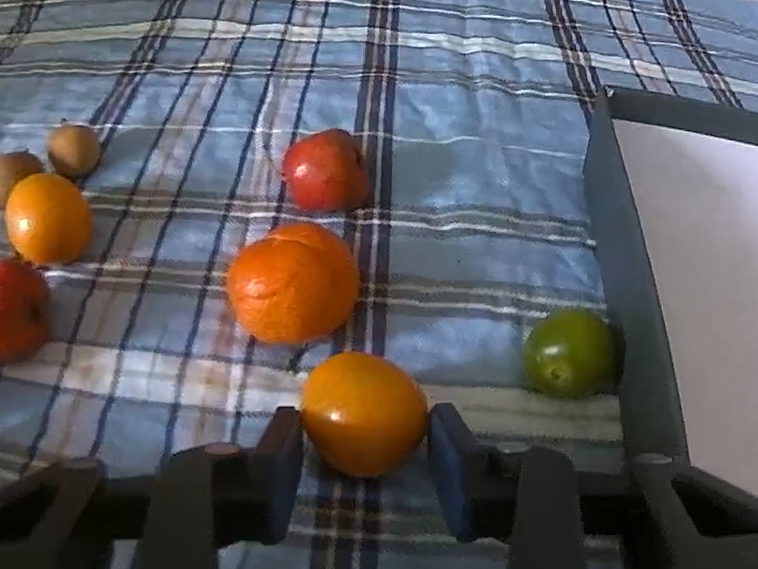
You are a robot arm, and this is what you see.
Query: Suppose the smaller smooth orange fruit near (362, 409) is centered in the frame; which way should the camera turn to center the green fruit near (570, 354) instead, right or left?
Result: right
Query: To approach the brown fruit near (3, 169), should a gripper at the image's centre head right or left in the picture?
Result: left
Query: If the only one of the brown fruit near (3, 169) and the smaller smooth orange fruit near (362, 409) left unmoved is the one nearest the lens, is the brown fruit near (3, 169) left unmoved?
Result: no
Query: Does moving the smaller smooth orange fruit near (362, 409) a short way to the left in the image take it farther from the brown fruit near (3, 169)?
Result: no
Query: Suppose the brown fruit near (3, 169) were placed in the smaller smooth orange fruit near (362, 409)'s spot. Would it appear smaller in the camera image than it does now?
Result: no
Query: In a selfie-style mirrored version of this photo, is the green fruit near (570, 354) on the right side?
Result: no
